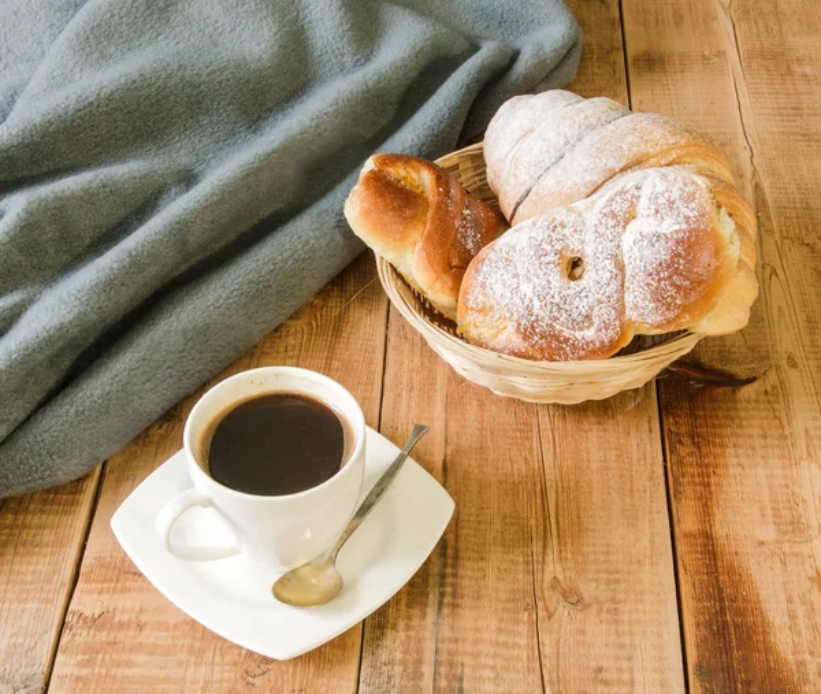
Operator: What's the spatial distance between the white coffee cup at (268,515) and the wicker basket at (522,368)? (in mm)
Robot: about 138mm
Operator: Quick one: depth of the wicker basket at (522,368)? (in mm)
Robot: about 642mm
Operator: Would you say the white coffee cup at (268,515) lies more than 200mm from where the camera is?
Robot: yes
